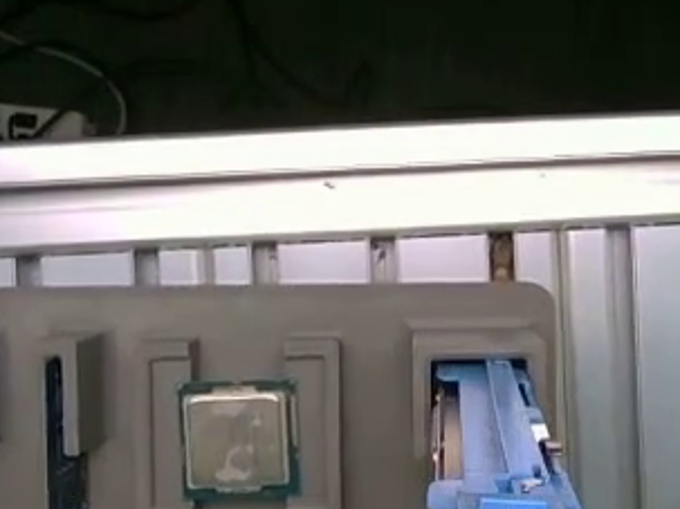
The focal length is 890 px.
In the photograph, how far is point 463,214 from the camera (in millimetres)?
301

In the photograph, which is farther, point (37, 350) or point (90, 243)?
point (90, 243)

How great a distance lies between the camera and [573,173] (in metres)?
0.297

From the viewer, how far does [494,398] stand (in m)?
0.205

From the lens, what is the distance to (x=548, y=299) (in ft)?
0.964

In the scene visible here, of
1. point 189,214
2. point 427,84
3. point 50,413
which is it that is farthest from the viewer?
point 427,84

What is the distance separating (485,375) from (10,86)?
1.073 metres

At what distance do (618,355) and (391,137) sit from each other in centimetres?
10.8

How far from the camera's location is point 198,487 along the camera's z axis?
0.294 meters

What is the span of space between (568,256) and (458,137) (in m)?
0.056

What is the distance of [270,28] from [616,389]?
2.998 feet

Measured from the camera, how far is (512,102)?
110.3cm

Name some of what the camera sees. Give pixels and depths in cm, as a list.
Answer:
- tray (382, 335): 29.7 cm

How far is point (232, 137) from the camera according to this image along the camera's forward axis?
30.6 cm

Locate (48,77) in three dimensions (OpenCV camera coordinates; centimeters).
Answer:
(-36.5, -22.4, 116.3)

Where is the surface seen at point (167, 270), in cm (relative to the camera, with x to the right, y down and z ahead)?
(-5.8, 0.5, 31.2)

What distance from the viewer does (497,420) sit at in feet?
0.629

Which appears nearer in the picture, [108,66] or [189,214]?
[189,214]
